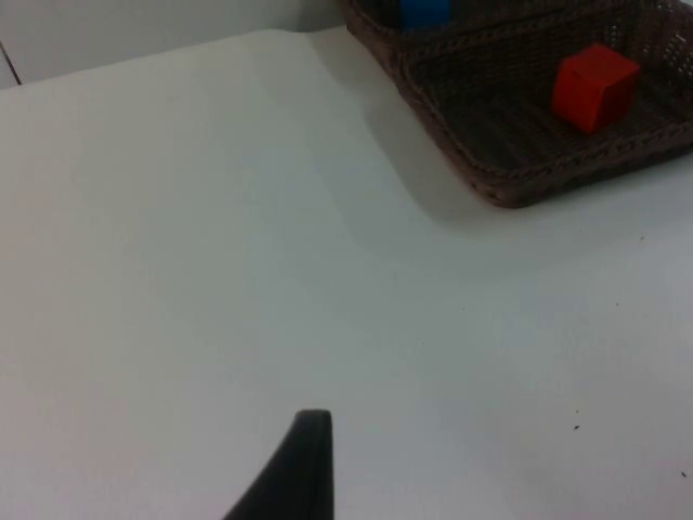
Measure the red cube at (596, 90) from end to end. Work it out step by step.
True size: about 7.0 cm
Edge pixels: (558, 71), (628, 106)
Size in the image = sqrt((628 - 558)^2 + (106 - 71)^2) = 78 px
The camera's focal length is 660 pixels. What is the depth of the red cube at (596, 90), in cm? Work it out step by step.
Distance = focal length * true size / size in the image = 660 * 7.0 / 78 = 59.2 cm
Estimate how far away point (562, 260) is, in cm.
51.4
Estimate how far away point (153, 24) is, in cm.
70.0
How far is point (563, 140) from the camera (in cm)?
58.4
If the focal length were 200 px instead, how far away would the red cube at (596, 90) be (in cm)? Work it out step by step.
Distance = focal length * true size / size in the image = 200 * 7.0 / 78 = 17.9 cm
